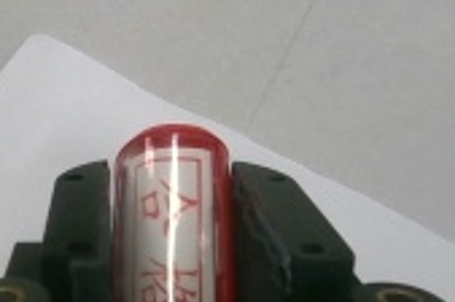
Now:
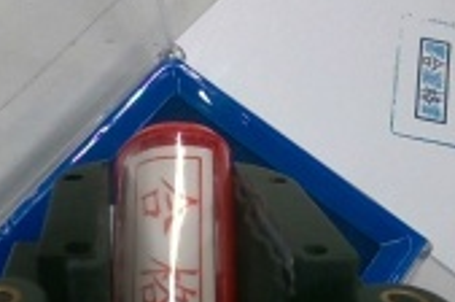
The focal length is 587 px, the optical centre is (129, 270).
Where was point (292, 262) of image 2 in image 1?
on the gripper
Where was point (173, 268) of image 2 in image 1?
moved
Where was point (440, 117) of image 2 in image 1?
out of view
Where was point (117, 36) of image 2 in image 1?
out of view
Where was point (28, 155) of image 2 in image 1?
out of view
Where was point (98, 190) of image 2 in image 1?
on the gripper
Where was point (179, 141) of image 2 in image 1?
moved
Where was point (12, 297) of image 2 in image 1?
on the gripper
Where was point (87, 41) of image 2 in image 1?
out of view
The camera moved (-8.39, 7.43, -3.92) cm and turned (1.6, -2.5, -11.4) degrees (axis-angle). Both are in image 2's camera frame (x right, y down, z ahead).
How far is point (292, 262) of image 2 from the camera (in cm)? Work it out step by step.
Match in image 1: it moves with the camera, so can't triangulate
Depth ~ 8.1 cm
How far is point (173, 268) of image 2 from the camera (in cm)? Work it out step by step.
Match in image 1: it moved, so can't triangulate
Depth ~ 10.2 cm
